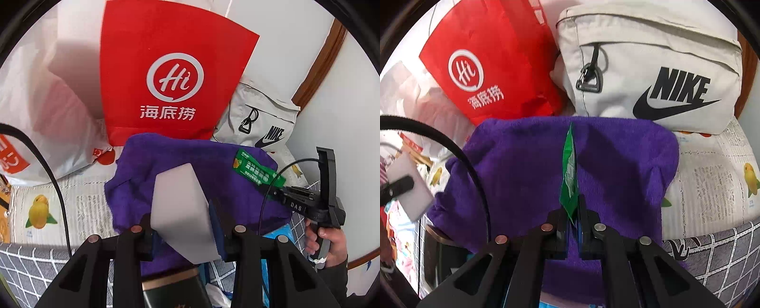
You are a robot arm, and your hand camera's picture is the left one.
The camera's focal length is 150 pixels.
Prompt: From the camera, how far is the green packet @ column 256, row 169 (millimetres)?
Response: Depth: 282 mm.

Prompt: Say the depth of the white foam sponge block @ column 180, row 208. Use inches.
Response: Roughly 3.4 in.

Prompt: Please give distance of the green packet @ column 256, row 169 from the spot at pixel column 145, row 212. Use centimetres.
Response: About 23.0 cm, straight-line.

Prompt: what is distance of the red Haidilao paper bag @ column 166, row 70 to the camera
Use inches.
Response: Looks like 6.8 in.

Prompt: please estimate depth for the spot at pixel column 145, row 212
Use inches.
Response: Roughly 7.9 in from the viewpoint.

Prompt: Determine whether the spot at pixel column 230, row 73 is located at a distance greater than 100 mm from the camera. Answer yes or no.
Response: Yes

